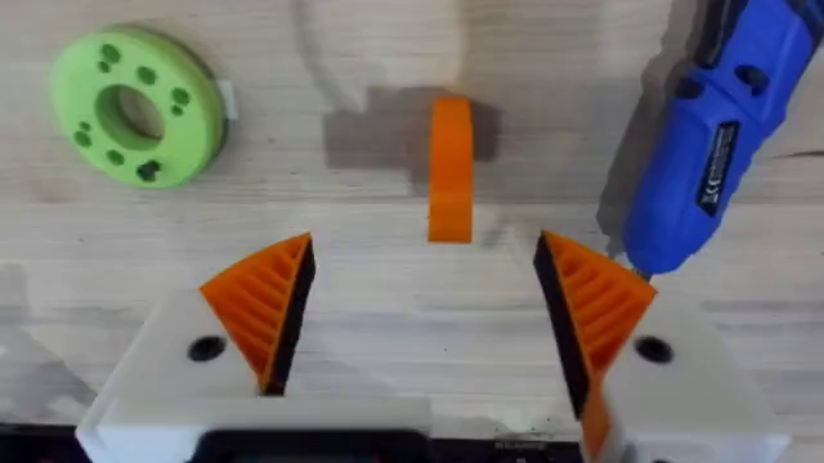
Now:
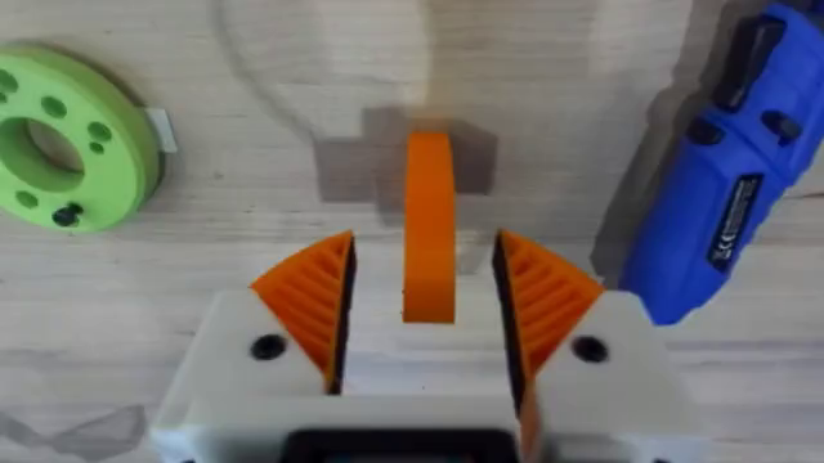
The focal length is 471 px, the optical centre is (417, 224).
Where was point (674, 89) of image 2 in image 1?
[663, 56]
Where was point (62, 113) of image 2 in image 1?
[152, 81]
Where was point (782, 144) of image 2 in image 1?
[754, 94]
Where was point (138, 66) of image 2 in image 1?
[212, 44]
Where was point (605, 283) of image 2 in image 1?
[612, 244]
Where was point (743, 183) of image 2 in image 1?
[722, 130]
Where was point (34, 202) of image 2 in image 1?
[120, 160]
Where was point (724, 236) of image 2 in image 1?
[710, 180]
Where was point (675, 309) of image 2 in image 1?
[673, 256]
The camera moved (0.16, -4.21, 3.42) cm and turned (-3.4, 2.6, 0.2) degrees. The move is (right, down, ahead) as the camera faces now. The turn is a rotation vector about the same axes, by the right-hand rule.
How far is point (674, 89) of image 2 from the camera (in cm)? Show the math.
Match in image 1: (663, 56)
Lens distortion: small
Corrected for the turn = (663, 56) rotated by (3.4, -2.6, -0.2) degrees = (641, 27)
Disparity in y = 27 - 89 = -62 px
Pixels from centre = 27 - 224 = -197 px
Depth = (focal length * move down - pixels from centre * move ahead) / disparity = (471 * (-4.21) - (-197) * 3.42) / (-62) = (-1982.91 - (-673.74)) / (-62) = -1309.17 / (-62) = 21.1 cm
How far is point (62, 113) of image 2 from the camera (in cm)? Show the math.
Match in image 1: (152, 81)
Lens distortion: small
Corrected for the turn = (152, 81) rotated by (3.4, -2.6, -0.2) degrees = (117, 46)
Disparity in y = 46 - 113 = -67 px
Pixels from centre = 46 - 224 = -178 px
Depth = (focal length * move down - pixels from centre * move ahead) / disparity = (471 * (-4.21) - (-178) * 3.42) / (-67) = (-1982.91 - (-608.76)) / (-67) = -1374.15 / (-67) = 20.5 cm
